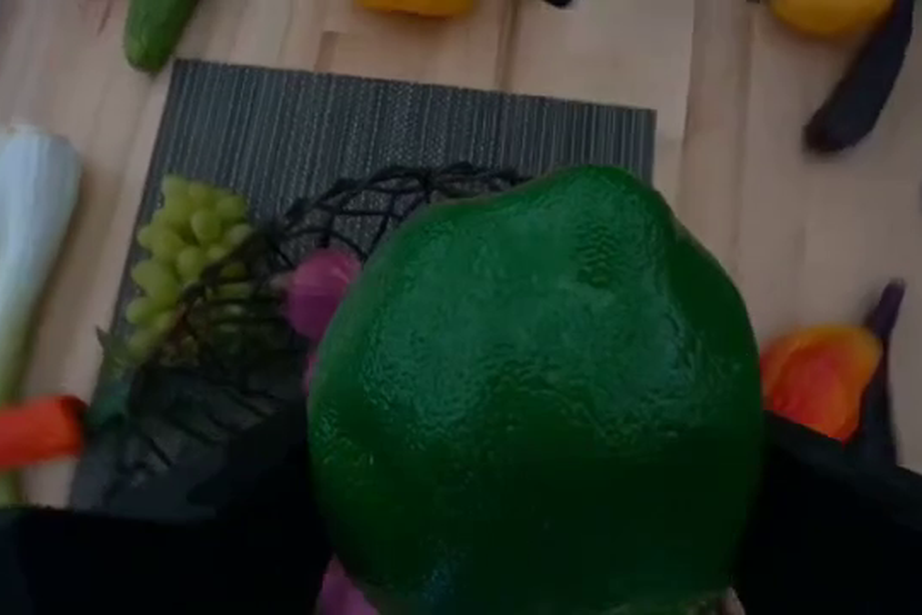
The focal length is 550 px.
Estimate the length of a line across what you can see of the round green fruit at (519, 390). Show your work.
Real size ≈ 5.8 cm
Opposite edges: (311, 390), (758, 390)
Size in pixels = 758 − 311 = 447 px
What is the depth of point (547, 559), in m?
0.067
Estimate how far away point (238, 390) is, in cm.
32.1
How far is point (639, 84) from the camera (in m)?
0.410
